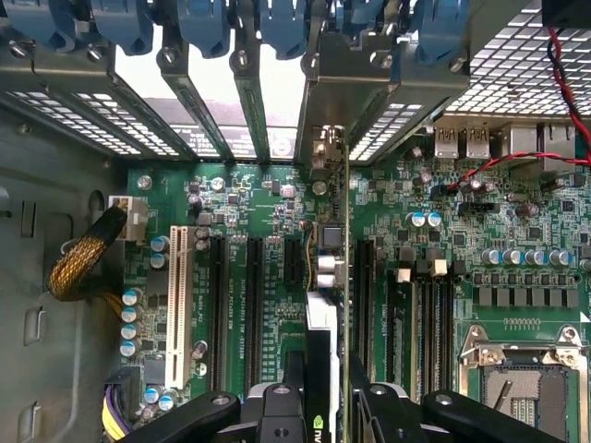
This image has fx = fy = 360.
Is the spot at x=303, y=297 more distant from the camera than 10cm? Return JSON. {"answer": true}
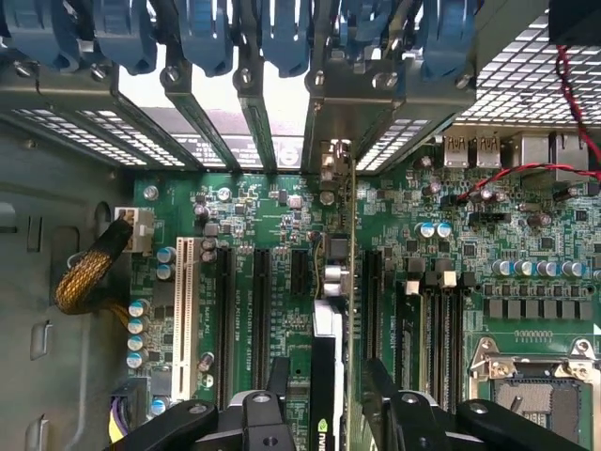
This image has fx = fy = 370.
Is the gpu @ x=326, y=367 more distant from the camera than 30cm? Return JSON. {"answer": false}
